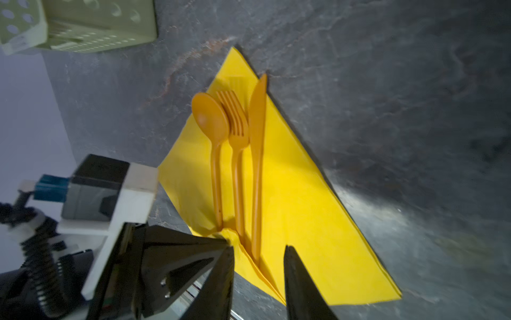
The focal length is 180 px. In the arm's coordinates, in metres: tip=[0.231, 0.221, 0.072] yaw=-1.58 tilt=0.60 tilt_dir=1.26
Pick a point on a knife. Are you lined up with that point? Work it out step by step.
Knife: pixel (258, 99)
Where the gripper would land, going straight down: (297, 202)
Error right in the picture ≈ -0.035 m
Error up in the picture ≈ 0.074 m
Picture right, in the arm's axes = (cos(yaw), sin(yaw)) = (cos(-1.58), sin(-1.58)) = (-0.009, -1.000)
Picture up, in the arm's axes = (-sin(yaw), cos(yaw)) = (1.000, -0.009)
Move = error right × picture right + error up × picture up = -0.035 × (-0.009, -1.000) + 0.074 × (1.000, -0.009) = (0.074, 0.034) m
New position = tip + move = (0.231, 0.221) + (0.074, 0.034) = (0.305, 0.255) m
Length of the move = √(0.074² + 0.034²) = 0.081 m
Lined up (within 0.02 m)? 0.081 ≥ 0.02, so no
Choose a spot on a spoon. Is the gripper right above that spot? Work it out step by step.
Spoon: pixel (210, 116)
Where the gripper would land, going straight down: (297, 202)
Error right in the picture ≈ -0.078 m
Error up in the picture ≈ 0.060 m
Picture right, in the arm's axes = (cos(yaw), sin(yaw)) = (cos(-1.58), sin(-1.58)) = (-0.009, -1.000)
Picture up, in the arm's axes = (-sin(yaw), cos(yaw)) = (1.000, -0.009)
Move = error right × picture right + error up × picture up = -0.078 × (-0.009, -1.000) + 0.060 × (1.000, -0.009) = (0.061, 0.077) m
New position = tip + move = (0.231, 0.221) + (0.061, 0.077) = (0.292, 0.298) m
Length of the move = √(0.061² + 0.077²) = 0.098 m
Lined up (within 0.02 m)? 0.098 ≥ 0.02, so no
